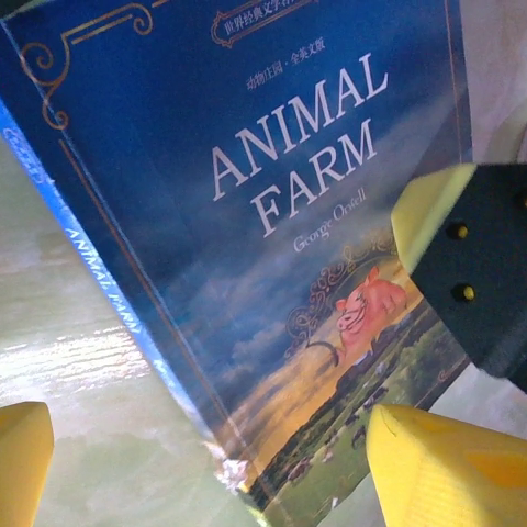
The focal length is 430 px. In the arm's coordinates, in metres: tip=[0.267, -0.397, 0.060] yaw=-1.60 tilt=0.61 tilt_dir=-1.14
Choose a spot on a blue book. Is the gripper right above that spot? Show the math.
Blue book: pixel (292, 220)
Spot straight below the gripper: (157, 350)
Offset right in the image ≈ 0.046 m
Offset up in the image ≈ 0.032 m
Image right, in the arm's axes = (cos(yaw), sin(yaw)) = (cos(-1.60), sin(-1.60)) = (-0.029, -1.000)
Image up, in the arm's axes = (-sin(yaw), cos(yaw)) = (1.000, -0.029)
Move = offset right × image right + offset up × image up = 0.046 × (-0.029, -1.000) + 0.032 × (1.000, -0.029) = (0.031, -0.047) m
New position = tip + move = (0.267, -0.397) + (0.031, -0.047) = (0.298, -0.444) m
Distance to move = √(0.031² + (-0.047)²) = 0.056 m
Lined up (within 0.02 m)? 0.056 ≥ 0.02, so no
